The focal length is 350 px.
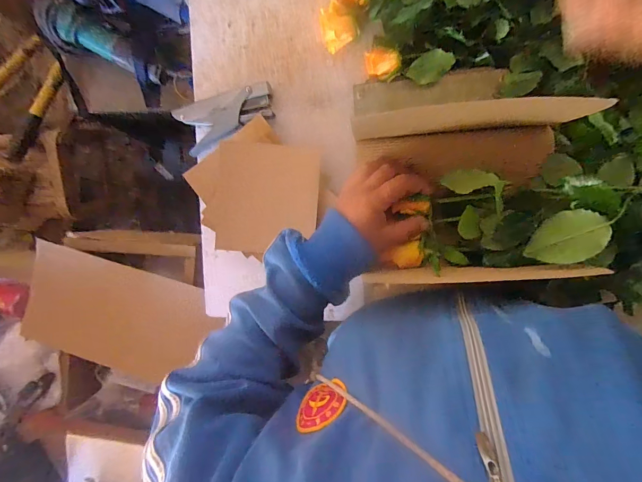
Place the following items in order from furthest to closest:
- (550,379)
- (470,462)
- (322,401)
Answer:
(322,401)
(550,379)
(470,462)

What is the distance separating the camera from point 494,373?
236 millimetres

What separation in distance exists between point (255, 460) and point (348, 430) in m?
0.07

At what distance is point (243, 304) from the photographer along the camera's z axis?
362 millimetres

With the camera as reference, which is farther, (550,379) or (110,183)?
(110,183)

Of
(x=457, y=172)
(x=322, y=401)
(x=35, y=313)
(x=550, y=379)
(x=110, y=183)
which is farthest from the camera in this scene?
(x=110, y=183)

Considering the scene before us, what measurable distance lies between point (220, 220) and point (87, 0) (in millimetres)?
517

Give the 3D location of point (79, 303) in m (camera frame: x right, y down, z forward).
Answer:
(-0.531, 0.137, 0.764)

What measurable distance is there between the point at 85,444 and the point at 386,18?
0.92 meters

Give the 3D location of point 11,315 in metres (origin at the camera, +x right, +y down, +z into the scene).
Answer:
(-0.654, 0.157, 0.734)

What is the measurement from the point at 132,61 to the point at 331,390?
720 millimetres

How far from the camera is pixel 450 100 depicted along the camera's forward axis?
0.47m

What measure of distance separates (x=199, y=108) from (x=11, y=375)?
691mm

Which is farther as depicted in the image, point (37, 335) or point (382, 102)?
point (37, 335)

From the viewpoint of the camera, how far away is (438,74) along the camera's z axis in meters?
0.47

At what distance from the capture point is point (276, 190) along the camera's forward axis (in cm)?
53.0

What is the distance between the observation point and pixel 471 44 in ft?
1.51

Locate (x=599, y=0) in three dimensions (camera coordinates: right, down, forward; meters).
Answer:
(0.132, -0.114, 0.165)

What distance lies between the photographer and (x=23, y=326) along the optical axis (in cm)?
73.6

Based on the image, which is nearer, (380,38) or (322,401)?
(322,401)

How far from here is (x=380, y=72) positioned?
47.4 cm

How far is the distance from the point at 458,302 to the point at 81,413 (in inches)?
33.00

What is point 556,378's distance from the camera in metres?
0.22
